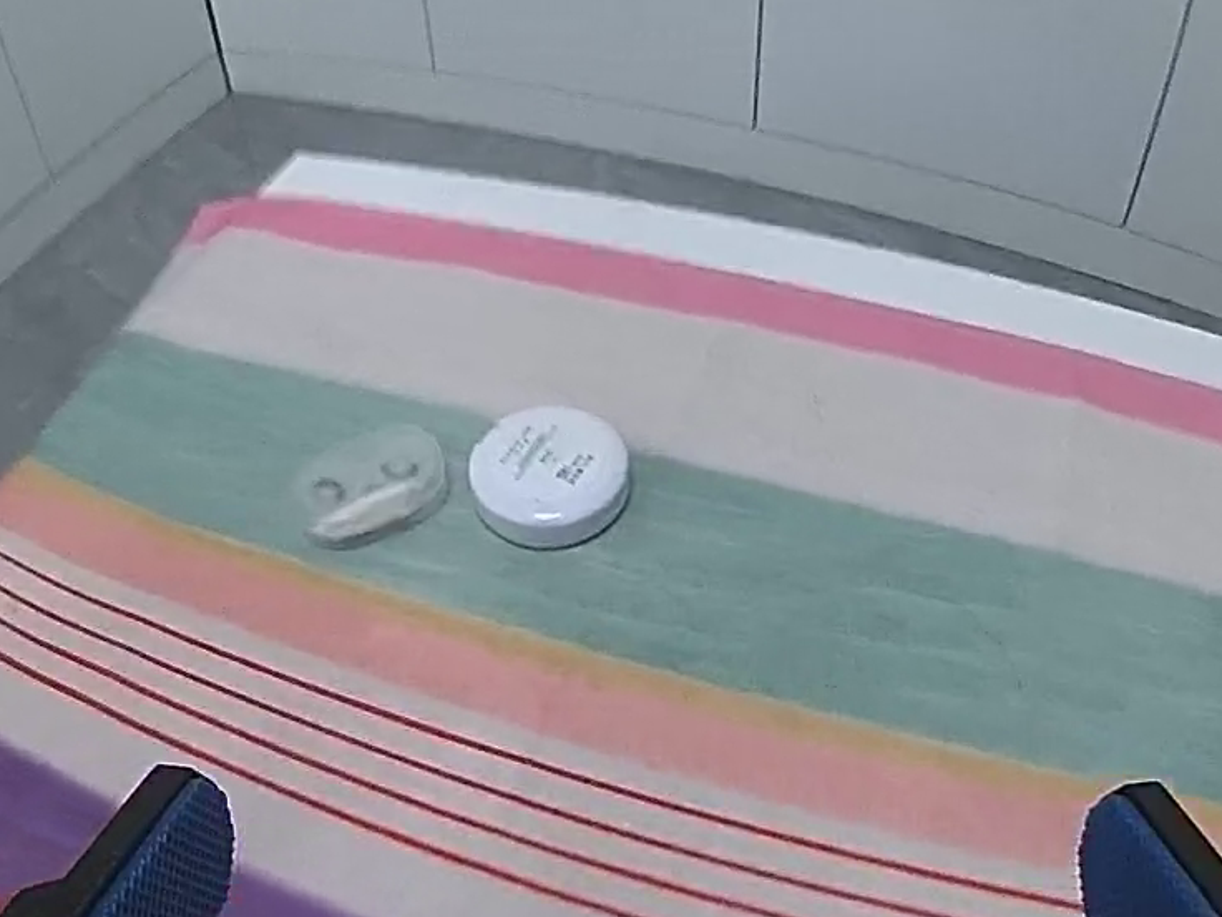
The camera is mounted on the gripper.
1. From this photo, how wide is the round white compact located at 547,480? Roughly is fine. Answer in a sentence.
A gripper closing on the round white compact located at 547,480 needs an opening of about 55 millimeters.
